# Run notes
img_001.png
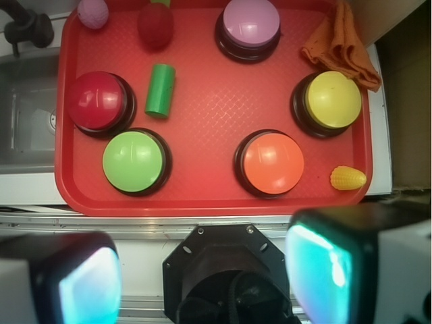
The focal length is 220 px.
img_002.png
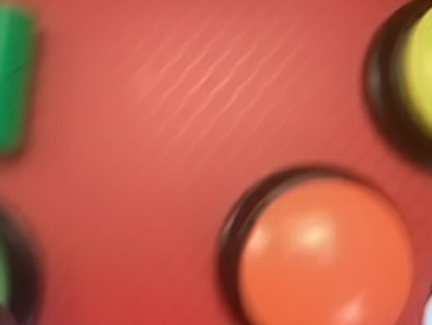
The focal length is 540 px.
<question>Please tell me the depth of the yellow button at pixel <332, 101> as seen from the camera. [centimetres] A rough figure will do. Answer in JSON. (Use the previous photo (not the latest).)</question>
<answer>{"result_cm": 28}</answer>
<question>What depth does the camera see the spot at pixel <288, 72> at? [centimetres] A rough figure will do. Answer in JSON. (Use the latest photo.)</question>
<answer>{"result_cm": 28}</answer>
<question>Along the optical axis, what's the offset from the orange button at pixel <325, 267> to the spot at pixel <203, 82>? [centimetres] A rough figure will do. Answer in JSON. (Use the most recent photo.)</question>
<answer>{"result_cm": 4}</answer>
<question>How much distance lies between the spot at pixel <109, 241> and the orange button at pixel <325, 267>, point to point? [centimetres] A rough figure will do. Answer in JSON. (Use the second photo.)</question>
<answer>{"result_cm": 11}</answer>
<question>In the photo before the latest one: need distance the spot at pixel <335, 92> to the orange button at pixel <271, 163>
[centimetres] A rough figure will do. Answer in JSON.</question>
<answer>{"result_cm": 13}</answer>
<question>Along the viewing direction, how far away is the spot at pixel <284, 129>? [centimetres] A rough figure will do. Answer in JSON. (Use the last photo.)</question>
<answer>{"result_cm": 28}</answer>
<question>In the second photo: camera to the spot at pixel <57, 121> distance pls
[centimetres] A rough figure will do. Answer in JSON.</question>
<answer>{"result_cm": 27}</answer>
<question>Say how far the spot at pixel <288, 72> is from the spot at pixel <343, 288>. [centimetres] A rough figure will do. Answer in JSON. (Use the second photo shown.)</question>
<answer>{"result_cm": 11}</answer>
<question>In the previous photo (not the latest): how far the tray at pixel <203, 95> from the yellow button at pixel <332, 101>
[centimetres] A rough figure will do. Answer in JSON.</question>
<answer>{"result_cm": 17}</answer>
